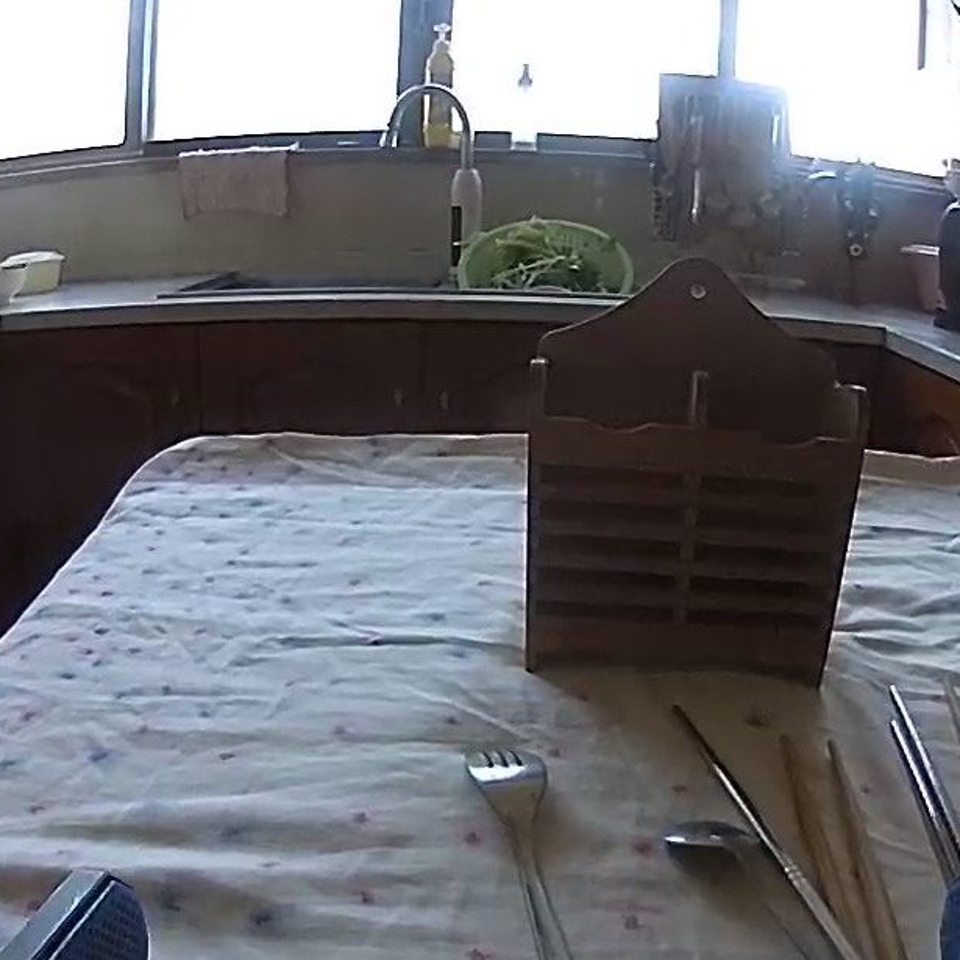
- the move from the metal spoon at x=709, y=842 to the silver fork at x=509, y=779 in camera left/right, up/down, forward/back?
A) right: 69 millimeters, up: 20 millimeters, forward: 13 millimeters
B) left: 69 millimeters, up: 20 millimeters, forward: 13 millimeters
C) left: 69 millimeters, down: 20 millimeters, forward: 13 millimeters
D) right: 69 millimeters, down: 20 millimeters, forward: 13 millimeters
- B)
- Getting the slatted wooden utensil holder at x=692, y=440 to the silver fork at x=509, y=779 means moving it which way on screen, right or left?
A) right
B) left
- B)
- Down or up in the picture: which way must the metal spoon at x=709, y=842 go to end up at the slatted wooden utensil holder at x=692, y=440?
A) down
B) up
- B)
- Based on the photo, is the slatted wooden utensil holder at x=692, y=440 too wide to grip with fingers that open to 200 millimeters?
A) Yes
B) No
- B)
